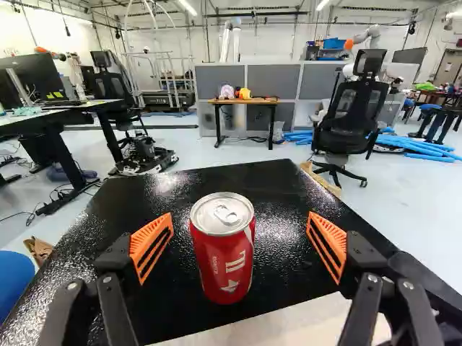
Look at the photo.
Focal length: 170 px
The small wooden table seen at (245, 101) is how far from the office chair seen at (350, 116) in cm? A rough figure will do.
133

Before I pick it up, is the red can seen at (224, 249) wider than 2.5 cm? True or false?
True.

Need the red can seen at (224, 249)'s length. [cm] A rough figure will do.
11

